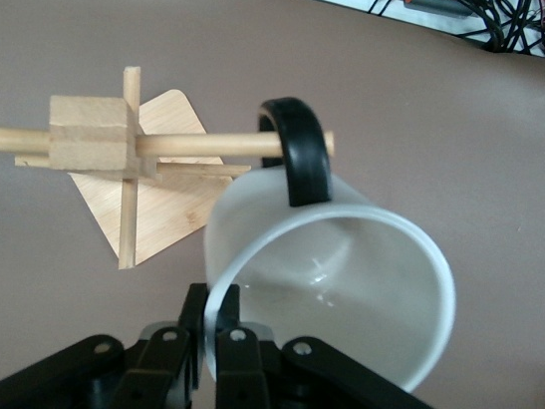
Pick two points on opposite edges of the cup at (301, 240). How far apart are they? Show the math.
Actual size ≈ 9.5 cm
Edge pixels: (205, 233), (440, 251)
Size in the image = √((440 − 205)² + (251 − 233)²) = 236 px
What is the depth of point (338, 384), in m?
0.10
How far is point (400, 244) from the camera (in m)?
0.16
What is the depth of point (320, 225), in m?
0.20
